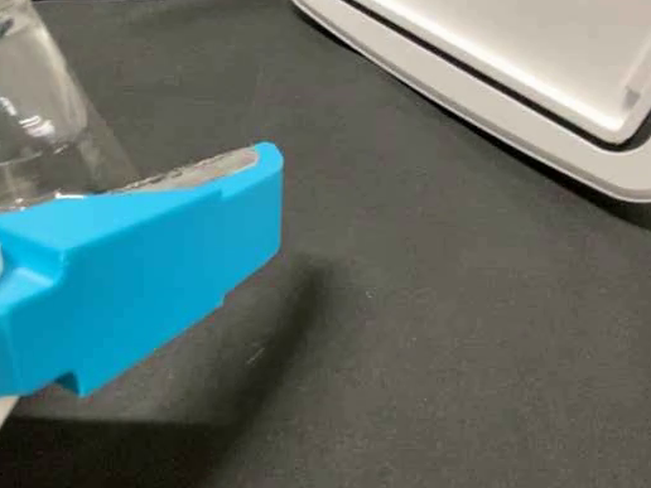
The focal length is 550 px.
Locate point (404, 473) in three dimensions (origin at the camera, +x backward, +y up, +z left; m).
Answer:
(-0.175, -0.072, -0.025)

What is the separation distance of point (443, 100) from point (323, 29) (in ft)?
0.309

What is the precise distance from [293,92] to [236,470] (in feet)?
0.650

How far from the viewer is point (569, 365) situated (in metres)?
0.210

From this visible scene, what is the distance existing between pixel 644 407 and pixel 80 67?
0.297 meters

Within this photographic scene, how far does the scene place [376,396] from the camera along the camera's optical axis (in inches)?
7.50

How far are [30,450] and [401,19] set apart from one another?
0.845 feet

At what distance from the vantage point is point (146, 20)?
32.2 centimetres

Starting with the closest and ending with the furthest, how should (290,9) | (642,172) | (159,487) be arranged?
(159,487) → (642,172) → (290,9)

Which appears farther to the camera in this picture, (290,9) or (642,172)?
(290,9)

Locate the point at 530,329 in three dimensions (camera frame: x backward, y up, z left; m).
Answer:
(-0.217, -0.033, -0.078)

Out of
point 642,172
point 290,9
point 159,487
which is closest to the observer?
point 159,487

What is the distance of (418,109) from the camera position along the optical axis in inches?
11.81

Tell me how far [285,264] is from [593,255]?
0.439 feet

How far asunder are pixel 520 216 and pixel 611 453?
10.6cm

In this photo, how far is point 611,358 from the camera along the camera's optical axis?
0.702 feet

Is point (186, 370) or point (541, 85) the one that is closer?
point (186, 370)

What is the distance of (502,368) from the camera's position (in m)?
0.205

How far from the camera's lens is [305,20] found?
0.343 meters

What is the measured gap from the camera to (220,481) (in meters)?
0.165

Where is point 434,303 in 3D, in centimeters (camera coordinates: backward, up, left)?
(-21.9, -2.3, -4.3)

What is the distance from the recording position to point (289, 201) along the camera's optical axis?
0.244 metres
